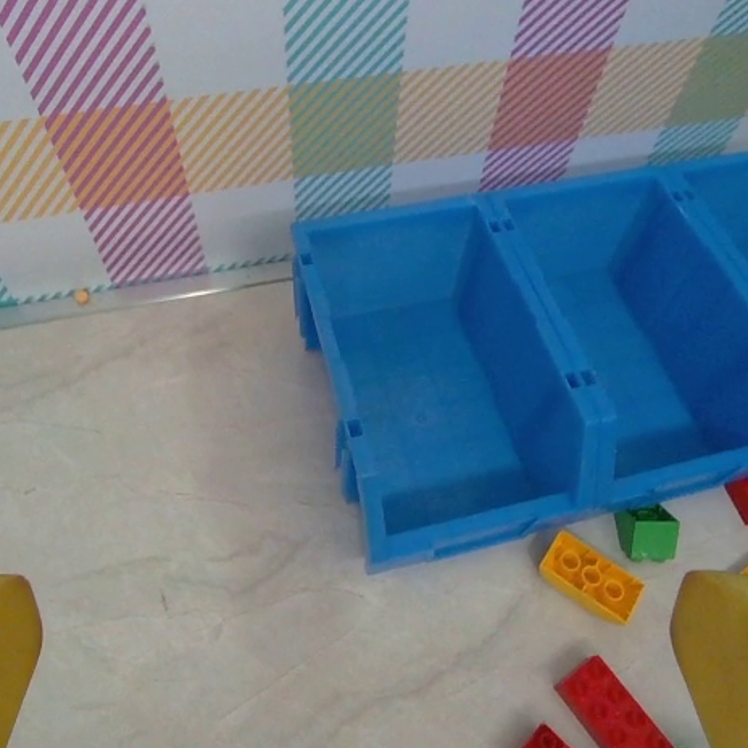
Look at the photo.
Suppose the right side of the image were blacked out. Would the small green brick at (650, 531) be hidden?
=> yes
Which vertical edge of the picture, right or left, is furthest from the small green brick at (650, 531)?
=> left
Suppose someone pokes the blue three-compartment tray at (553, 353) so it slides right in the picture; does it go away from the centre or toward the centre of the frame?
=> away from the centre
